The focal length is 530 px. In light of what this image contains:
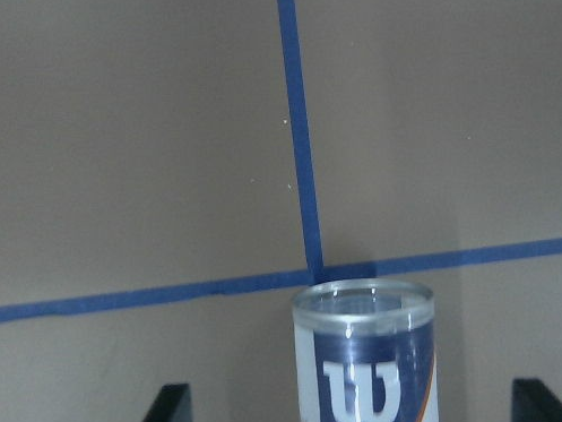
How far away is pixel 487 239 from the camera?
325 mm

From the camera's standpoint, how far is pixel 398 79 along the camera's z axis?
0.317m

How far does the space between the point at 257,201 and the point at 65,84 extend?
0.129m

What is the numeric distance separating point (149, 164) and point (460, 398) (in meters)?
0.241

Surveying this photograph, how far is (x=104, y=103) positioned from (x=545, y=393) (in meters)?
0.269

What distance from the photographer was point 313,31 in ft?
1.027

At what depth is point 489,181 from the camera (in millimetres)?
324

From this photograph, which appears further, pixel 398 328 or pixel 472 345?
pixel 472 345

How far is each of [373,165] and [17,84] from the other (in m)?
0.213

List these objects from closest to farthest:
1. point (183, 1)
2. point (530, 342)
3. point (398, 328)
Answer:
point (398, 328)
point (183, 1)
point (530, 342)

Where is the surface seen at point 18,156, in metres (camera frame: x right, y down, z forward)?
(-0.150, -0.031, 0.309)

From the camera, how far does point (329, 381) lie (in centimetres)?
25.6

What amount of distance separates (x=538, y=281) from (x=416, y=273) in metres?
0.080

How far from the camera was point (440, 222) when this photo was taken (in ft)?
1.061

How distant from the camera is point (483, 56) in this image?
1.046 ft

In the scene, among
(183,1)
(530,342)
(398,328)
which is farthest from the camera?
(530,342)

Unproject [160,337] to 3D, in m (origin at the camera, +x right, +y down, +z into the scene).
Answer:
(-0.072, 0.076, 0.318)

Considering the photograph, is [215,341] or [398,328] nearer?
[398,328]

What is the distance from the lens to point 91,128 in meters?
0.310

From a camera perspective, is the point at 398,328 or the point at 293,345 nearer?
the point at 398,328

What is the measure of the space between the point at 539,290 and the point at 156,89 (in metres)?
0.268

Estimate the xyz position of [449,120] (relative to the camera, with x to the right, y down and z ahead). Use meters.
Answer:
(0.105, -0.056, 0.321)

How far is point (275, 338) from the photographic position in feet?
1.055
